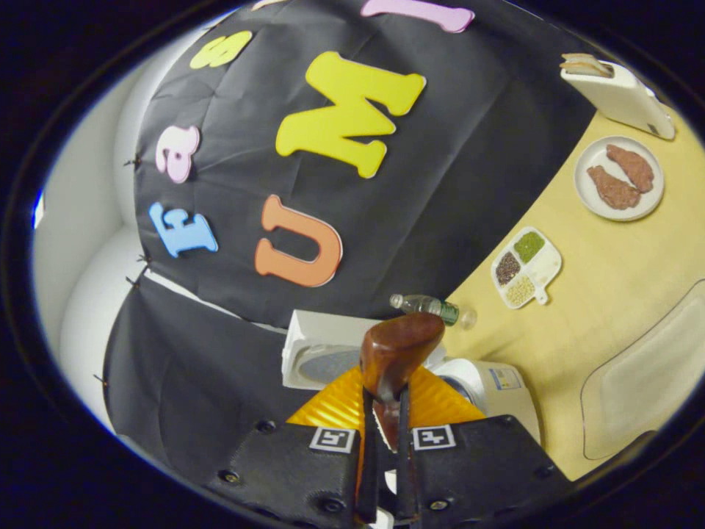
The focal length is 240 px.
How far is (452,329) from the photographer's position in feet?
1.996

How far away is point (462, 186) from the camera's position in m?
0.544

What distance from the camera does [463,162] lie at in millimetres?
500

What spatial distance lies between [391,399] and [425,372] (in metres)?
0.026

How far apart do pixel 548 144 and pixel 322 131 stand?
24.01 inches

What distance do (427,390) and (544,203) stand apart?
21.90 inches

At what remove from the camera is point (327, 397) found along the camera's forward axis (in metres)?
0.094

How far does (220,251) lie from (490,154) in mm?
878

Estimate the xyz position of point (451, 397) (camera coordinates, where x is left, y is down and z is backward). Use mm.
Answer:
(-43, 70, -85)

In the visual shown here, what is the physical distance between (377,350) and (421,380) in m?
0.047

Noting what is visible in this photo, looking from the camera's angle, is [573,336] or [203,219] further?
[203,219]

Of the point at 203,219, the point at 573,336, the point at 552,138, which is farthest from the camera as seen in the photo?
the point at 203,219

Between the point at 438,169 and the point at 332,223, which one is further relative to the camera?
the point at 332,223

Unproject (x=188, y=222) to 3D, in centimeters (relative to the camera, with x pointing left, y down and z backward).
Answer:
(59.2, -16.8, -68.1)

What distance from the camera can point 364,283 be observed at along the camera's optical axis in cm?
75.3

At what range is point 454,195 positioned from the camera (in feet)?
1.852

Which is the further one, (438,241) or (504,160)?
(438,241)

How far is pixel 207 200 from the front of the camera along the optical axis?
0.650 metres

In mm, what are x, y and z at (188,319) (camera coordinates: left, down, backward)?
(723, 259, -816)

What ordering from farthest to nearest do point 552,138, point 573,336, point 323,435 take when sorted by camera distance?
point 552,138 > point 573,336 > point 323,435

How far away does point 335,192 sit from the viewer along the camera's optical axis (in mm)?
633

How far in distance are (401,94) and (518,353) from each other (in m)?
0.706

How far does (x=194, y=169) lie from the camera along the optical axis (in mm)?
596
